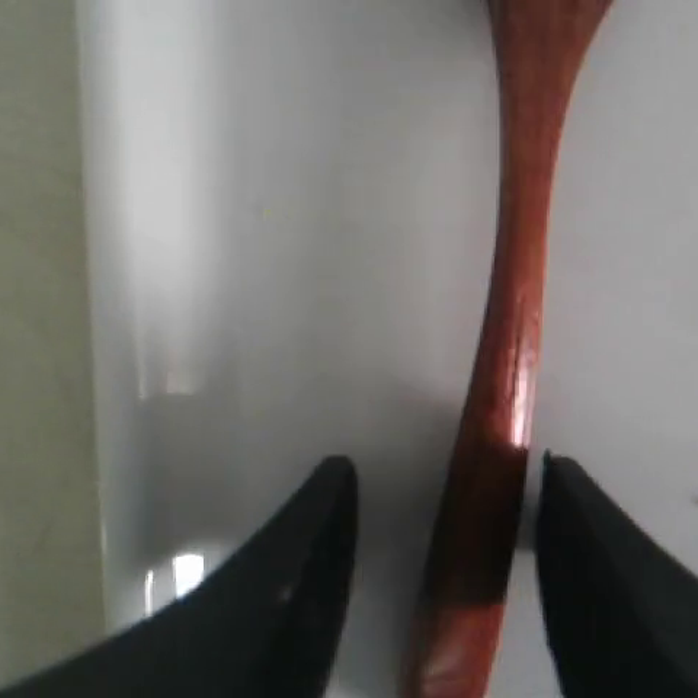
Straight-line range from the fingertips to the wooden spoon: 76 mm.
